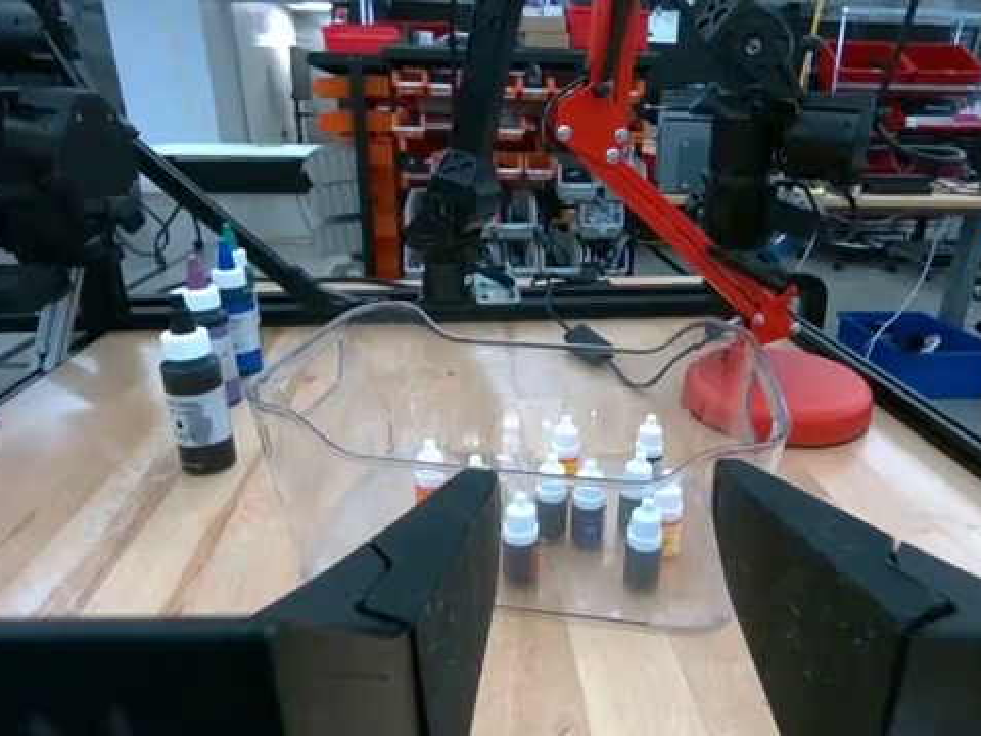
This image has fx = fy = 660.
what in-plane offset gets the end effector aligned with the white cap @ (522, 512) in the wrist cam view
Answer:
Left 2.1 centimetres, then down 10.9 centimetres
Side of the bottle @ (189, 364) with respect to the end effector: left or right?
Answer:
Left
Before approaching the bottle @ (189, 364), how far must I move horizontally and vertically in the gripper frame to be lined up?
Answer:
Left 23.8 centimetres, then down 8.7 centimetres
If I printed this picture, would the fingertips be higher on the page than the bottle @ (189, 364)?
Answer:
No
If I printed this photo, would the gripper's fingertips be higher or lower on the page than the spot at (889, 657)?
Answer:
Higher
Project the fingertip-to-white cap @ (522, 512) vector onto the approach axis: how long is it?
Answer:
16.1 centimetres
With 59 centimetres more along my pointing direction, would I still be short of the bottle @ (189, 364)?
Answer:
No
